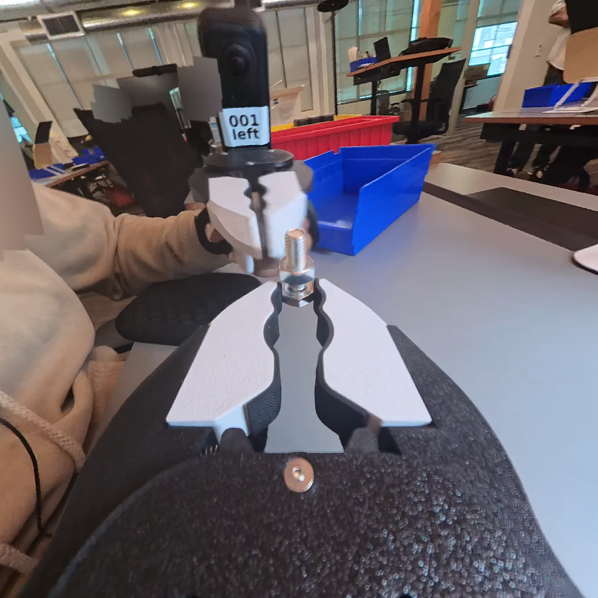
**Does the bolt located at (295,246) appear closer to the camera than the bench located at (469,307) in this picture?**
yep

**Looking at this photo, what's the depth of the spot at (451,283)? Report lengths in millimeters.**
Depth: 304 mm.

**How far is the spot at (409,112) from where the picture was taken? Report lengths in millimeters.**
Its depth is about 4131 mm.

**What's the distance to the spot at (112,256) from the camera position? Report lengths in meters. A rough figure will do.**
I'd estimate 0.35 m.

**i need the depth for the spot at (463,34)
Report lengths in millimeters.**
I'd estimate 4084 mm.

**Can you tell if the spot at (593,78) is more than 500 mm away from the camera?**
yep

